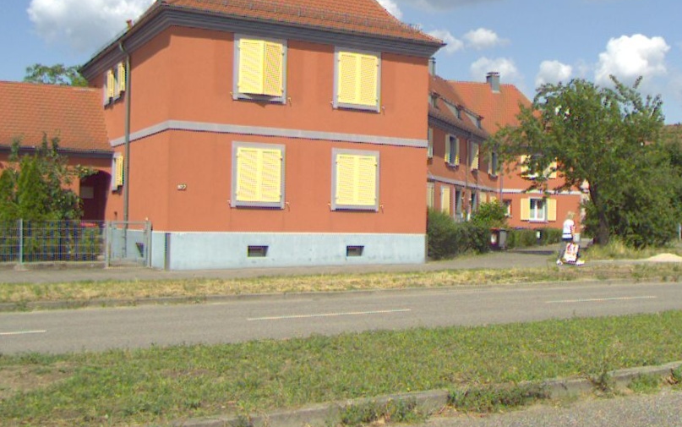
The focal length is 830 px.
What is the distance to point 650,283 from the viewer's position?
61.9 ft

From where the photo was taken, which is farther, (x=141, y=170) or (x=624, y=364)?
(x=141, y=170)

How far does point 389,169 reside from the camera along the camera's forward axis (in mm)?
24149

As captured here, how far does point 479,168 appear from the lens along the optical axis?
51.1 meters

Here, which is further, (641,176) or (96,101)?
(641,176)

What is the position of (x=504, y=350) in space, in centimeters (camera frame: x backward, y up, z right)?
(-784, -123, 154)

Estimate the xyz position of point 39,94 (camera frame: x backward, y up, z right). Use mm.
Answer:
(-27134, 3762, -9890)

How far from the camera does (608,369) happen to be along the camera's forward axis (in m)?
6.86

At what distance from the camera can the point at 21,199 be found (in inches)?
810

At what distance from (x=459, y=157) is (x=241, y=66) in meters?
26.4

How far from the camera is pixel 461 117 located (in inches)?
1958

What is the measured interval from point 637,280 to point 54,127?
605 inches

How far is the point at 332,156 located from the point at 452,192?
77.8 ft

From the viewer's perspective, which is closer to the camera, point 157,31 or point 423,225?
point 157,31

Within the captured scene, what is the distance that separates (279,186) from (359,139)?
9.34 feet

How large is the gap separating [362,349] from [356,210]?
52.5 ft

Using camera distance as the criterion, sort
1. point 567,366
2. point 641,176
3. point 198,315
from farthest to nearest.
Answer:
1. point 641,176
2. point 198,315
3. point 567,366

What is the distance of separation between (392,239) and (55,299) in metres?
11.6

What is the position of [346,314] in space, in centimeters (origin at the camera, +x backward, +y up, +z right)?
(-1248, -144, 7)

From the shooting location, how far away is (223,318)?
12.2 metres

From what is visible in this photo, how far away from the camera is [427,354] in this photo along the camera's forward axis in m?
7.35

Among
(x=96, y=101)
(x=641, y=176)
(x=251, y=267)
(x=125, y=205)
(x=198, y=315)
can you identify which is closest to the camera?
(x=198, y=315)

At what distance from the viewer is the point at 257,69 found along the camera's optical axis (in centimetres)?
2191
